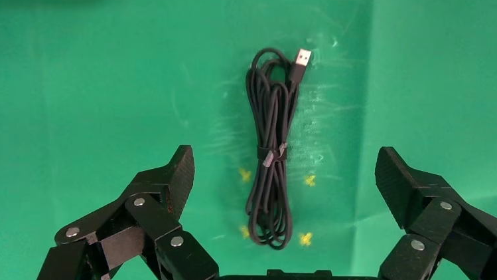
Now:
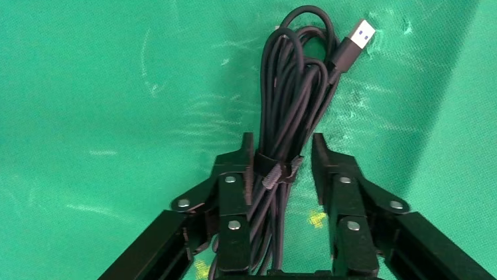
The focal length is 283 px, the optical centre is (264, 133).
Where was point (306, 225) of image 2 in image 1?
[304, 186]
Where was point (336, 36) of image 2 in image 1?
[288, 61]
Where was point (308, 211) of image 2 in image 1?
[302, 177]
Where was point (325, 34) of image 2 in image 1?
[281, 62]
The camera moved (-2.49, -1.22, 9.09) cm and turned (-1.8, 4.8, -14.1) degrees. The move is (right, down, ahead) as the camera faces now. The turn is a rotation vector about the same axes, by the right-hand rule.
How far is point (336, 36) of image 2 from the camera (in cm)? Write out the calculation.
Same point in image 1: (288, 61)
Lens distortion: small
Corrected for the turn = (288, 61) rotated by (1.8, -4.8, 14.1) degrees = (282, 57)
Parallax in x = 282 − 336 = -54 px
Pixels from centre = 282 − 264 = 18 px
Depth = (focal length × move right − pixels from centre × move ahead) ÷ parallax = (283 × (-2.49) − 18 × 9.09) ÷ (-54) = (-704.67 − 163.62) ÷ (-54) = -868.29 ÷ (-54) = 16.1 cm
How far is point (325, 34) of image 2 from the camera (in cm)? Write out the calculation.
Same point in image 1: (281, 62)
Lens distortion: small
Corrected for the turn = (281, 62) rotated by (1.8, -4.8, 14.1) degrees = (275, 56)
Parallax in x = 275 − 325 = -50 px
Pixels from centre = 275 − 264 = 11 px
Depth = (focal length × move right − pixels from centre × move ahead) ÷ parallax = (283 × (-2.49) − 11 × 9.09) ÷ (-50) = (-704.67 − 99.99) ÷ (-50) = -804.66 ÷ (-50) = 16.1 cm
